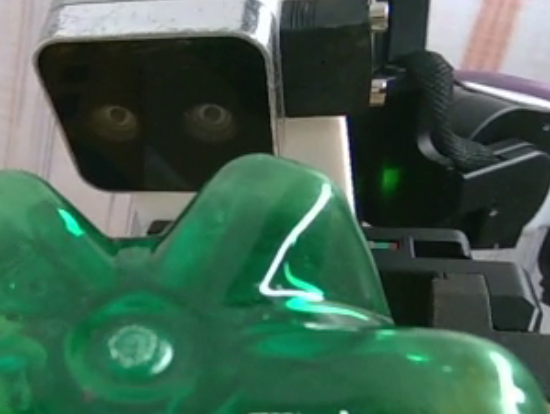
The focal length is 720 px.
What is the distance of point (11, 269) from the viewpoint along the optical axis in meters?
0.076

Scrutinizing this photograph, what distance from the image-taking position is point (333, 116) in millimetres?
142

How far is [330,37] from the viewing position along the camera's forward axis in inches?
5.07

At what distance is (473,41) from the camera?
0.738m

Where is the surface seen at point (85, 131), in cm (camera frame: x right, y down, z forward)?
(-3.7, -1.5, 13.9)

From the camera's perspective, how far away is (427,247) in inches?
6.79

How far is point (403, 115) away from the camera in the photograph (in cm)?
25.3

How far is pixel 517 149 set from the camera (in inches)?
10.66

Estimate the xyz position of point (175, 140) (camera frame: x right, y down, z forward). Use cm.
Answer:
(-1.9, -1.3, 13.9)

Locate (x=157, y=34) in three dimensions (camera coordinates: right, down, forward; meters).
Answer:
(-0.020, -0.029, 0.120)

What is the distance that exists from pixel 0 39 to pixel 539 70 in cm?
53.4

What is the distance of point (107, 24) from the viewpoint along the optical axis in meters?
0.122

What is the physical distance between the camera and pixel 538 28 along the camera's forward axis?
2.422 feet
